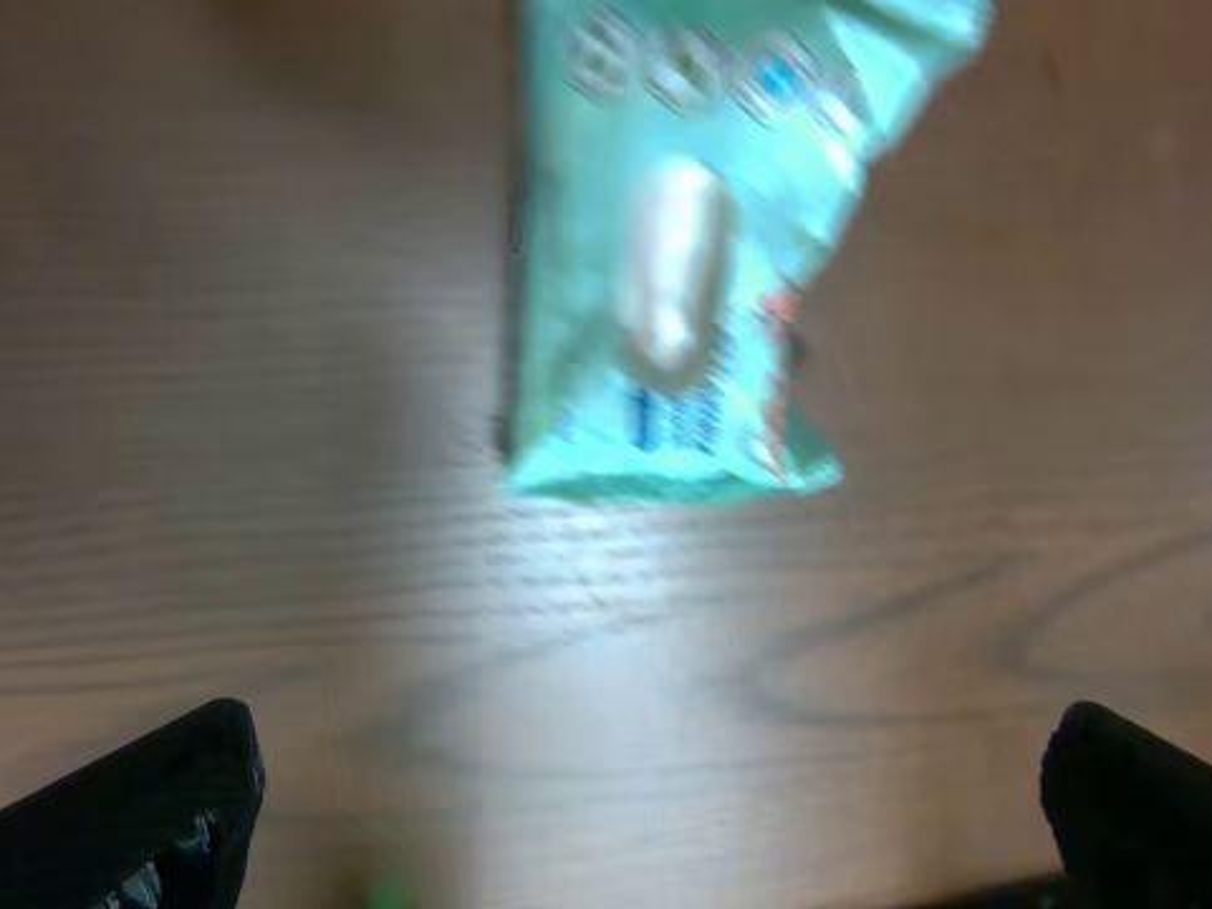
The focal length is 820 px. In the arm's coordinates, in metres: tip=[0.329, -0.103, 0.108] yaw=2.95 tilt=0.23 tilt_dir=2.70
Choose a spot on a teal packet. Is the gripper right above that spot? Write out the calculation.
Teal packet: pixel (720, 109)
Going straight down, the gripper lands at: (550, 405)
Gap right in the picture ≈ 0.030 m
Gap up in the picture ≈ 0.060 m
Picture right, in the arm's axes = (cos(yaw), sin(yaw)) = (cos(2.95), sin(2.95)) = (-0.982, 0.190)
Picture up, in the arm's axes = (-sin(yaw), cos(yaw)) = (-0.190, -0.982)
Move = gap right × picture right + gap up × picture up = 0.030 × (-0.982, 0.190) + 0.060 × (-0.190, -0.982) = (-0.041, -0.053) m
New position = tip + move = (0.329, -0.103) + (-0.041, -0.053) = (0.288, -0.156) m
Distance to move = √((-0.041)² + (-0.053)²) = 0.067 m
Lined up (within 0.02 m)? 0.067 ≥ 0.02, so no
